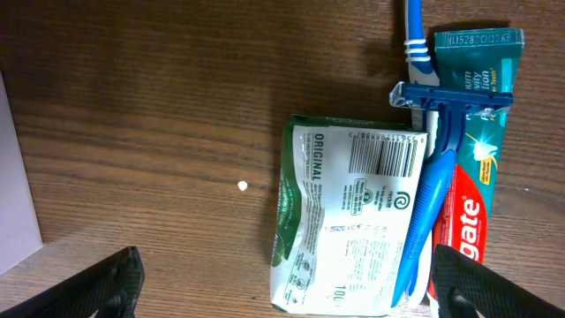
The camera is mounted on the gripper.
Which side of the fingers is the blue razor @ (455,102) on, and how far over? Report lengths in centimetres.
Right by 6.7 cm.
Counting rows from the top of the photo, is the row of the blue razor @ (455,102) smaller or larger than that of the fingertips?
Smaller.
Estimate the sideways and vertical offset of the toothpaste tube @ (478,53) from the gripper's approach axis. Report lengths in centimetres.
Right by 8.2 cm / up by 6.2 cm.
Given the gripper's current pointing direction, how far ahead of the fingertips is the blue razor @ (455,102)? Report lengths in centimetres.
3.5 cm.
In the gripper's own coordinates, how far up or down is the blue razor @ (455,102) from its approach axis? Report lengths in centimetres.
Up by 4.5 cm.
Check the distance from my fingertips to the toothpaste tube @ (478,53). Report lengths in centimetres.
11.7 cm.
